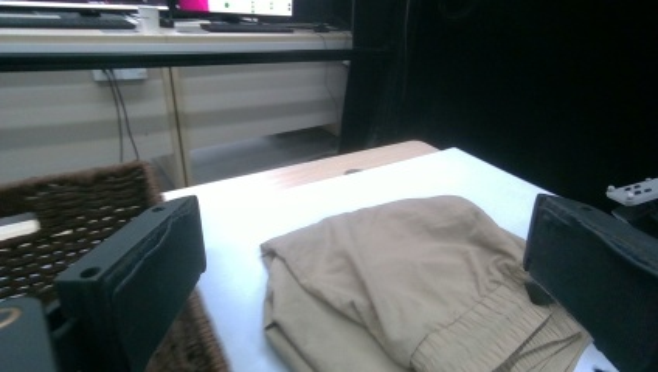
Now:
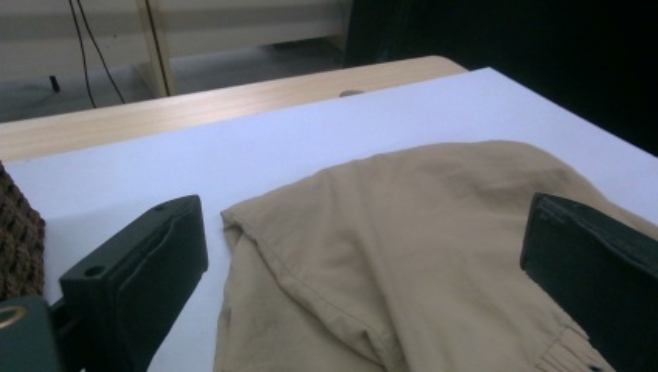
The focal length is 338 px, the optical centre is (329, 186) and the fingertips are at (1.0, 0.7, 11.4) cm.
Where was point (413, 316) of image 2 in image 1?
[383, 295]
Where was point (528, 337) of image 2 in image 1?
[452, 307]
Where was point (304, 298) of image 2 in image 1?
[316, 288]
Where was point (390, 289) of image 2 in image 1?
[369, 282]
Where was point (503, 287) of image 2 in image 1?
[440, 283]
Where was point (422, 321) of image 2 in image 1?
[389, 297]
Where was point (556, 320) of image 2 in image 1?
[472, 299]
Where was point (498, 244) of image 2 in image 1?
[439, 259]
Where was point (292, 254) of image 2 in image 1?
[306, 266]
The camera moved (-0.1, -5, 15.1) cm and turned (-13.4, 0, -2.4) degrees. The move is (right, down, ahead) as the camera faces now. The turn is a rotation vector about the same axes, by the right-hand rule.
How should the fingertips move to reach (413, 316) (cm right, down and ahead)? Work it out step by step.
Same point in image 1: (383, 295)
Lens distortion: small
With the camera's turn undone = (383, 295) rotated by (13.4, 0, 2.4) degrees = (378, 214)
Parallax in y = 214 - 316 = -102 px
Pixels from centre = 214 - 186 = 28 px
Depth = (focal length · move down - pixels from centre · move ahead) / parallax = (338 · (-5) - 28 · 15.1) / (-102) = (-1690 - 422.8) / (-102) = -2112.8 / (-102) = 20.7 cm
Right of the camera = (x - centre x) · depth / focal length = (413 - 329) · 20.7 / 338 = 5.1 cm
Down from the camera = (y - centre y) · depth / focal length = (316 - 186) · 20.7 / 338 = 8.0 cm
Offset = (right, down, depth) - fingertips = (5.1, 8.0, 20.7) - (1.0, 0.7, 11.4) = (4.1, 7.3, 9.3) cm
Between the fingers? no
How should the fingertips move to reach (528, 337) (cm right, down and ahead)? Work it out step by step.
Same point in image 1: (452, 307)
Lens distortion: small
With the camera's turn undone = (452, 307) rotated by (13.4, 0, 2.4) degrees = (442, 228)
Parallax in y = 228 - 337 = -109 px
Pixels from centre = 228 - 186 = 42 px
Depth = (focal length · move down - pixels from centre · move ahead) / parallax = (338 · (-5) - 42 · 15.1) / (-109) = (-1690 - 634.2) / (-109) = -2324.2 / (-109) = 21.3 cm
Right of the camera ≈ 12.7 cm
Down from the camera ≈ 9.6 cm
Offset = (right, down, depth) - fingertips = (12.7, 9.6, 21.3) - (1.0, 0.7, 11.4) = (11.7, 8.9, 9.9) cm
Between the fingers? no
